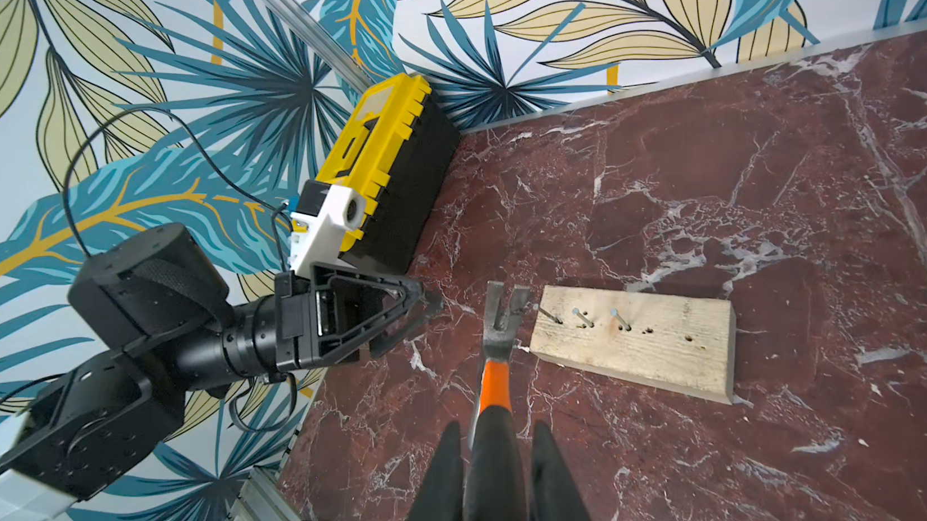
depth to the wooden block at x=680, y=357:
0.35 m
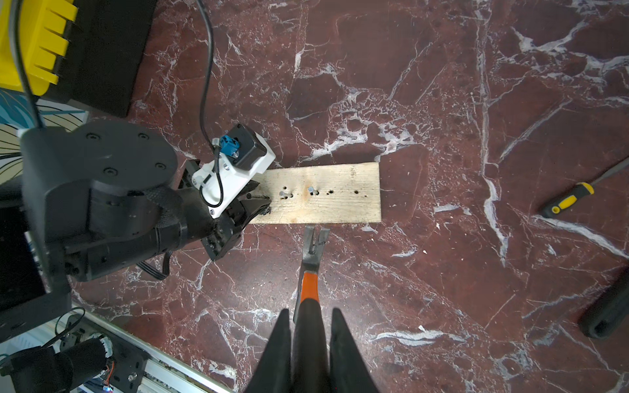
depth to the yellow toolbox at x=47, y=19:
0.33 m
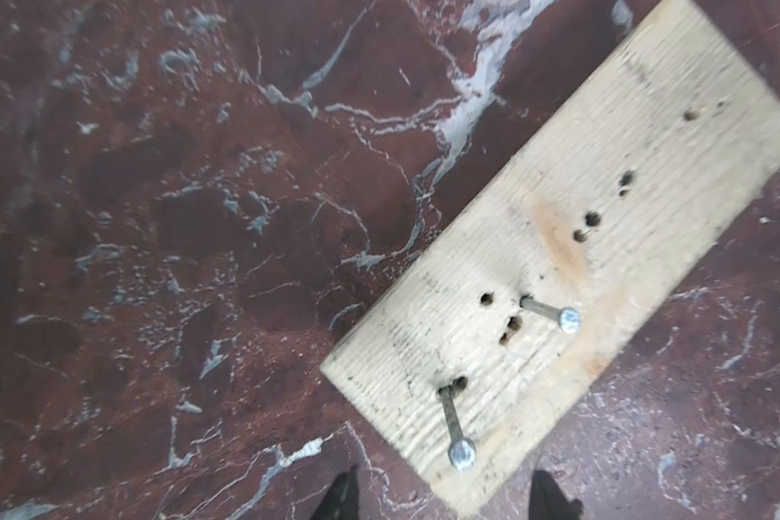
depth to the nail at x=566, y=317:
0.13 m
